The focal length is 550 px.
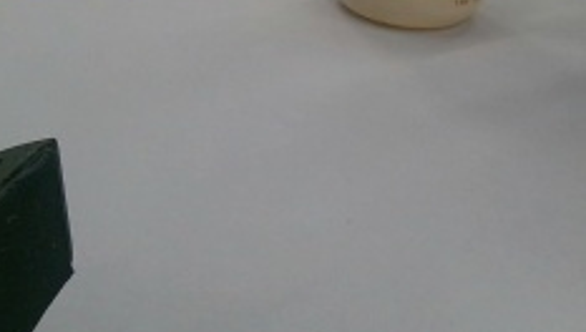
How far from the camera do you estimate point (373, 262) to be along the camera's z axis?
19.2cm

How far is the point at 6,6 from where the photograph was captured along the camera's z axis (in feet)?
1.124

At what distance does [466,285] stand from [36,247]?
0.483ft

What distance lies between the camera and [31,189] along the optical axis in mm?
79

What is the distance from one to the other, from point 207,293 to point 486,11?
32.0 centimetres

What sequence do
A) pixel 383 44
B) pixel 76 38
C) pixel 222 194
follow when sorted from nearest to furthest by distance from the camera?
pixel 222 194
pixel 76 38
pixel 383 44

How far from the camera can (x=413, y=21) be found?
35.0cm

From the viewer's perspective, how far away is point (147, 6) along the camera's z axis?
0.361 m

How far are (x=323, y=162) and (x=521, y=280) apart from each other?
90mm

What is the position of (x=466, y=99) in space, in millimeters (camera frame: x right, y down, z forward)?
(92, -35, 290)

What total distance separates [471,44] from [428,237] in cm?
18.8

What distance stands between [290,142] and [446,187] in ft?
0.230

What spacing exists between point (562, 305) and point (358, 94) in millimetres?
143

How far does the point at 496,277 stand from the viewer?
19.1 centimetres

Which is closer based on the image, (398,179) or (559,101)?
(398,179)

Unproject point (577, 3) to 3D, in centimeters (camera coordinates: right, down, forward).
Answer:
(22.2, -12.7, 42.6)

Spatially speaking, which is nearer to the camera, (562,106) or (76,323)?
(76,323)

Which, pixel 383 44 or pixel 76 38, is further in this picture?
pixel 383 44

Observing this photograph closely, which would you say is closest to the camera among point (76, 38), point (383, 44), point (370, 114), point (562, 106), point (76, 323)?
point (76, 323)

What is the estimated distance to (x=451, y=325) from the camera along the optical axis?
6.84 inches

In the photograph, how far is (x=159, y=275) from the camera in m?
0.180

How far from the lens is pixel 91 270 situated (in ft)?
0.590

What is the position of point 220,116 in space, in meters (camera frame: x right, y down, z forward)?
(-0.035, -0.023, 0.259)
